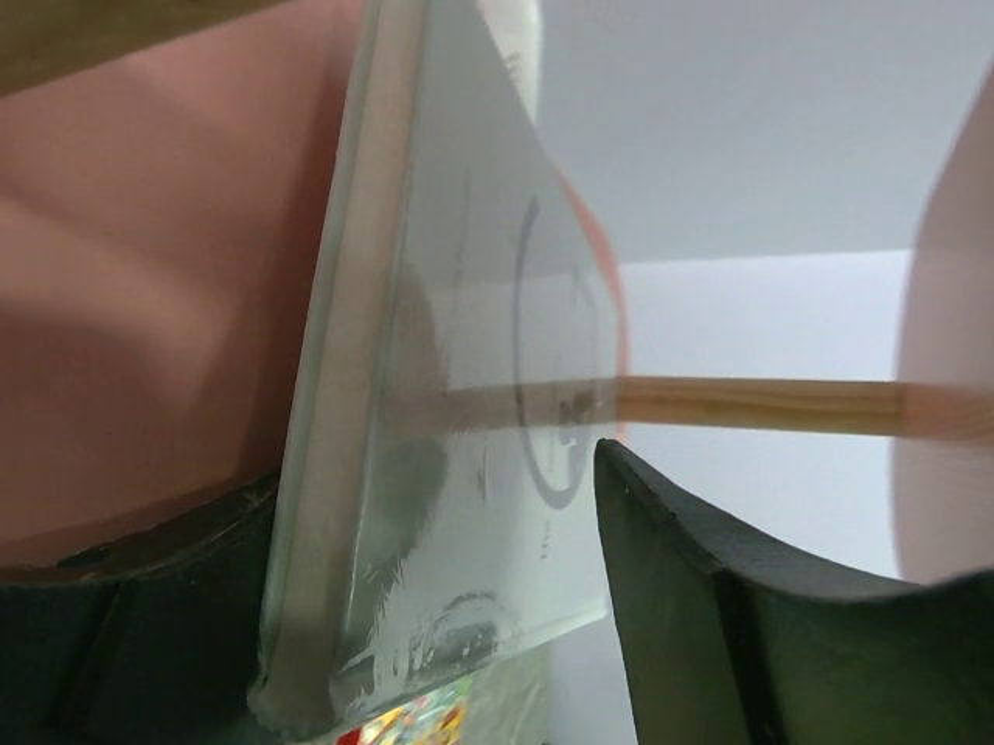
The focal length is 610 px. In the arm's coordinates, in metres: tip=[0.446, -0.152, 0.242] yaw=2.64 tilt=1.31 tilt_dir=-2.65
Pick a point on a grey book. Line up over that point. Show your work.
Grey book: at (449, 388)
Where the gripper would land: (470, 448)
Offset right in the image ≈ -0.019 m
Offset up in the image ≈ 0.014 m
Image right, in the arm's axes = (cos(yaw), sin(yaw)) = (cos(2.64), sin(2.64)) = (-0.877, 0.481)
Image up, in the arm's axes = (-sin(yaw), cos(yaw)) = (-0.481, -0.877)
Move = offset right × image right + offset up × image up = -0.019 × (-0.877, 0.481) + 0.014 × (-0.481, -0.877) = (0.010, -0.021) m
Goal = tip + move = (0.446, -0.152) + (0.010, -0.021) = (0.456, -0.173) m
Distance to move = √(0.010² + (-0.021)²) = 0.023 m
Lined up before moving (within 0.02 m)? 0.023 ≥ 0.02, so no
